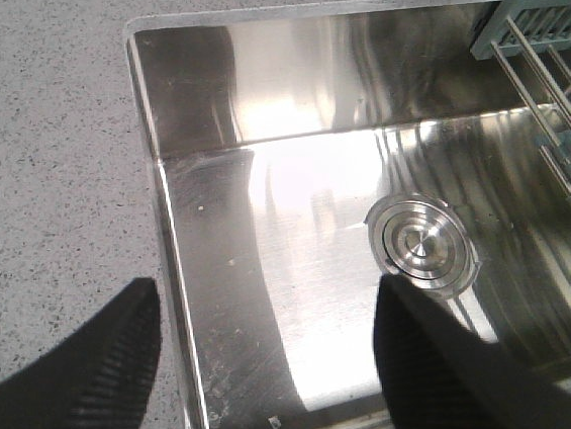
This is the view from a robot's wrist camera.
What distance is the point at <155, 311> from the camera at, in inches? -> 4.2
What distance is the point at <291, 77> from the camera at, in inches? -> 20.5
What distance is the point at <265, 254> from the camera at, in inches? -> 21.8
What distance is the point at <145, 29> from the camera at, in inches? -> 16.3
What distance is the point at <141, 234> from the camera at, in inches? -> 12.5
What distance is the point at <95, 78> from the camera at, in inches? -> 14.4
